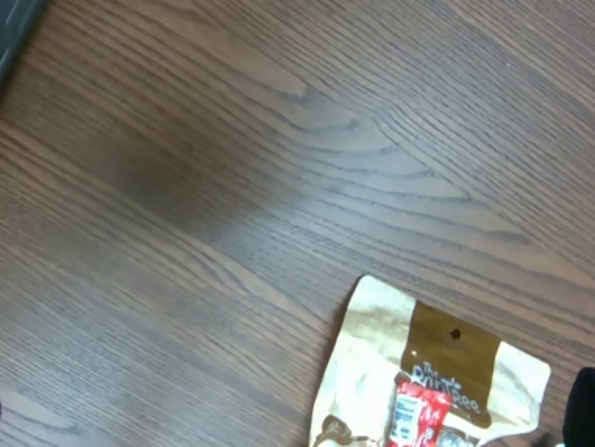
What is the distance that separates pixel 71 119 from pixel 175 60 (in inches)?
3.02

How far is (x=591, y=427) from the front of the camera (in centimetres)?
8.9

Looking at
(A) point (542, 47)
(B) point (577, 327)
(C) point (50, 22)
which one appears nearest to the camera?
(C) point (50, 22)

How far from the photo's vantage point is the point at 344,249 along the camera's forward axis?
1.143ft

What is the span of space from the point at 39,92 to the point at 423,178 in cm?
25.5

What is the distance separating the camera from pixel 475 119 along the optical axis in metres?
0.341

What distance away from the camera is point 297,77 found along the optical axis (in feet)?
1.064

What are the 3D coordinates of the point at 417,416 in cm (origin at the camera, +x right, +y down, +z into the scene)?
(7.7, 12.5, 33.3)

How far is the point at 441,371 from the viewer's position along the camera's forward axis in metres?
0.345

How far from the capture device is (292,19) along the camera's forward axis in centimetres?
31.8

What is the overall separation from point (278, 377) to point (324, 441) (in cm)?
5.4

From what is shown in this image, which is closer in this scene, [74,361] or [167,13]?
[167,13]

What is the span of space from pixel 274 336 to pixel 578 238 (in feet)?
0.736

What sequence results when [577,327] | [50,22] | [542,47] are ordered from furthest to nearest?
[577,327] → [542,47] → [50,22]

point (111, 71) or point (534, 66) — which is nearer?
point (111, 71)

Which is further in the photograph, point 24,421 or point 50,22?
point 24,421

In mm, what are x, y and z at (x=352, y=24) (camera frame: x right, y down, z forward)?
(34, -126, 322)

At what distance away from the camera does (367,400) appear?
0.346 metres

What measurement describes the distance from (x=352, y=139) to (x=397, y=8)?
86mm

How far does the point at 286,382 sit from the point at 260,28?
0.787 ft

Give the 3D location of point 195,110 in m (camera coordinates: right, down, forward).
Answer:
(-0.065, -0.072, 0.321)

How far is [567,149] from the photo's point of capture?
35.1 cm

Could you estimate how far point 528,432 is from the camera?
0.390m
